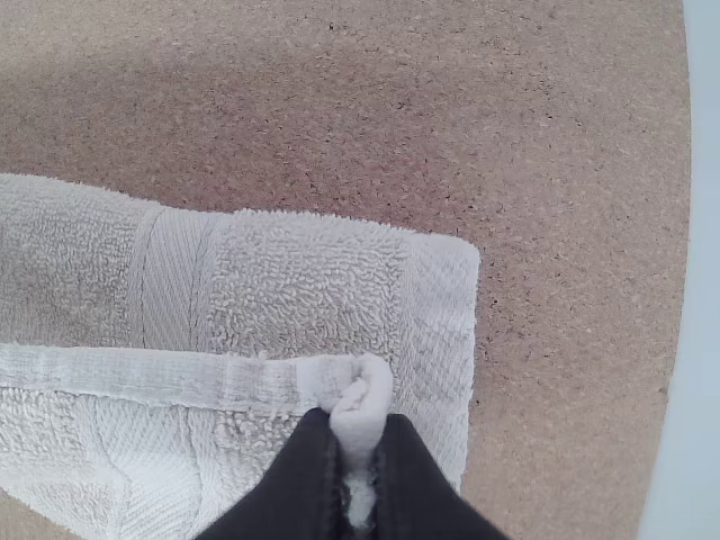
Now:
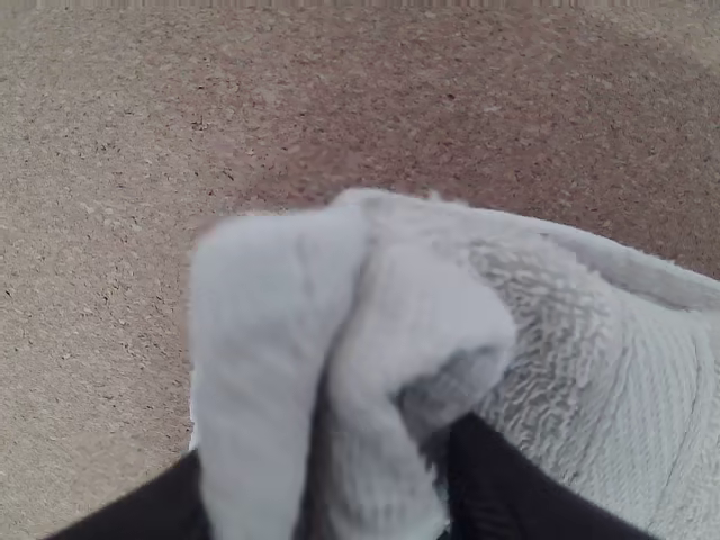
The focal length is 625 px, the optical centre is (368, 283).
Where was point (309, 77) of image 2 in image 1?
out of view
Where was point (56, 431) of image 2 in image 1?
out of view
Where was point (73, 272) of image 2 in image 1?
out of view
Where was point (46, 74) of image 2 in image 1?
out of view
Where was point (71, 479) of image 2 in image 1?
out of view
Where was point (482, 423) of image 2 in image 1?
on the gripper
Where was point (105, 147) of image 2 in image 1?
out of view
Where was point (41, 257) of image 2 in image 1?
out of view
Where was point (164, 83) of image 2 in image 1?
out of view
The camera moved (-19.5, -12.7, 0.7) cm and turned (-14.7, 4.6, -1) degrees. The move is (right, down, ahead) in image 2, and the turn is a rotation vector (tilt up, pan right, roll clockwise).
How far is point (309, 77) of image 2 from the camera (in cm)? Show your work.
In image 1: out of view, so can't triangulate
Estimated depth ≈ 12.3 cm
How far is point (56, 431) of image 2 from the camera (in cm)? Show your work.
In image 1: out of view, so can't triangulate
Estimated depth ≈ 13.6 cm
